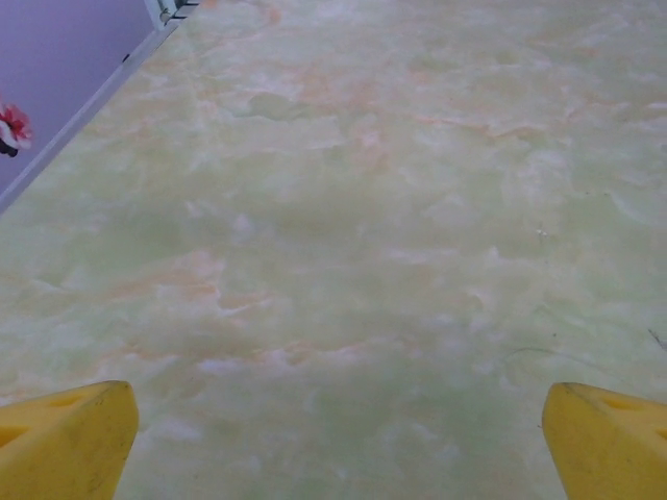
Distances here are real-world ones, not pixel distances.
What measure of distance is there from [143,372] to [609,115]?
0.272 m

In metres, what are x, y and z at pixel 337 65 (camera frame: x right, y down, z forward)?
(0.003, -0.128, 0.284)

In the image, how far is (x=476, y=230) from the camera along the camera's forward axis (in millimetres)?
186

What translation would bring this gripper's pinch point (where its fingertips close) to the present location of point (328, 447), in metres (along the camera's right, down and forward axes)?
(-0.003, 0.035, 0.039)

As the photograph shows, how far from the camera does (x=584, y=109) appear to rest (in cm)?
23.5

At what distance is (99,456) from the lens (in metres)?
0.081

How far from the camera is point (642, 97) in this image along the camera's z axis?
0.786ft

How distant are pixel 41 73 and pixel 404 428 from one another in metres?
0.359

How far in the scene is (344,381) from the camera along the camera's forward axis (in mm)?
147

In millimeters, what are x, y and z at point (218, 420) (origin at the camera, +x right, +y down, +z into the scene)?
(-40, 59, 142)

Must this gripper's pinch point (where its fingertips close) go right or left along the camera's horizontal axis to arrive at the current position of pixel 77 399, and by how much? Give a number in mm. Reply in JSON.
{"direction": "left", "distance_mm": 51}

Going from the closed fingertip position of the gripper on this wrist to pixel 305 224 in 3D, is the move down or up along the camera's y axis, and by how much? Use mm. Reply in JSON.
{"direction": "up", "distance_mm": 42}

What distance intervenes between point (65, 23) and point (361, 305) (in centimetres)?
34.4

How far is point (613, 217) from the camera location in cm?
18.6

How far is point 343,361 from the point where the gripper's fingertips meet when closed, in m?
0.058

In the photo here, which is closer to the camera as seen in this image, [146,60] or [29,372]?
[29,372]

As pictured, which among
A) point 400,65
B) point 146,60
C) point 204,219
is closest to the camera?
point 204,219

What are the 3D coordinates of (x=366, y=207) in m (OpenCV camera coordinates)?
(0.016, -0.020, 0.198)

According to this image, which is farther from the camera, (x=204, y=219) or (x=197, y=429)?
(x=204, y=219)

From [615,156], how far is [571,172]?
1.11 inches

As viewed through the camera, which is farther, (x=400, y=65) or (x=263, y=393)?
(x=400, y=65)

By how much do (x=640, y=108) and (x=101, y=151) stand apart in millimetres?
314

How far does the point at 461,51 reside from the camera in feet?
0.934

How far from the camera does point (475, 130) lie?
0.754ft

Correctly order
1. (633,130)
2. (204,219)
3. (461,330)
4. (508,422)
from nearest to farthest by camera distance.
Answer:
(508,422) < (461,330) < (204,219) < (633,130)

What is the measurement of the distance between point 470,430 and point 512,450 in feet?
0.044

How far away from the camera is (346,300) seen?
0.168m
